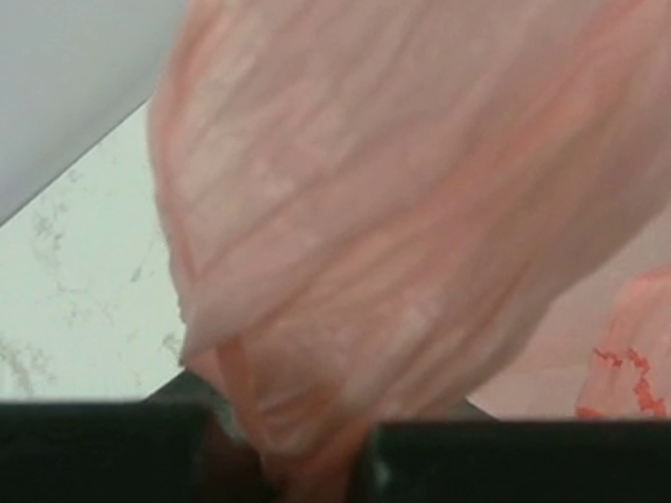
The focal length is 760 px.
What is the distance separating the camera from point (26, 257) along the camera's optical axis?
0.692 m

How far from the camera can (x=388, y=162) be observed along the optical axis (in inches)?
3.07

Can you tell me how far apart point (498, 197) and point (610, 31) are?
0.022 meters

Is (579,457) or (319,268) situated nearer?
(579,457)

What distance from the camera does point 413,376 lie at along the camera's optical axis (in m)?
0.077

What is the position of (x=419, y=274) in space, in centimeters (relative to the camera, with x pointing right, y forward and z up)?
(0.8, 7.7, -0.2)

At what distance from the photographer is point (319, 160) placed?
79 millimetres

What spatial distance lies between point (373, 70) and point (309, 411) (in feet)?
0.119

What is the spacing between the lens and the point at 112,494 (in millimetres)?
33

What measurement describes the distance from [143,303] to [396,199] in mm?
536

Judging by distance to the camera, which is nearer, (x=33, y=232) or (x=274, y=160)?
(x=274, y=160)

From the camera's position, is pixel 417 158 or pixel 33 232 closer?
pixel 417 158

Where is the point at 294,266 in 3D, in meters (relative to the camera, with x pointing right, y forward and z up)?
(-0.004, 0.078, -0.001)

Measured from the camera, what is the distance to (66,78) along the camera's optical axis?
2.113 feet

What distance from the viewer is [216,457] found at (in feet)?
0.141

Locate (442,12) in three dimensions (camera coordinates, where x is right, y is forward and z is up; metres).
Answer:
(0.012, 0.080, 0.026)

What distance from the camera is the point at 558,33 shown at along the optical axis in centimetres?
8.0

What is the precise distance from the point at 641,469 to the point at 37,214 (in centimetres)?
73.5

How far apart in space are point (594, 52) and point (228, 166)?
4.2cm

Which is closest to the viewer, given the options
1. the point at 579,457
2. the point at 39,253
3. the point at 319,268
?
the point at 579,457

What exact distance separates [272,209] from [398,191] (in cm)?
1.3

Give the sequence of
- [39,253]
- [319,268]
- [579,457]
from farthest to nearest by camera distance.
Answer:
[39,253], [319,268], [579,457]

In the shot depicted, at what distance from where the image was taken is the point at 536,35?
0.261 feet
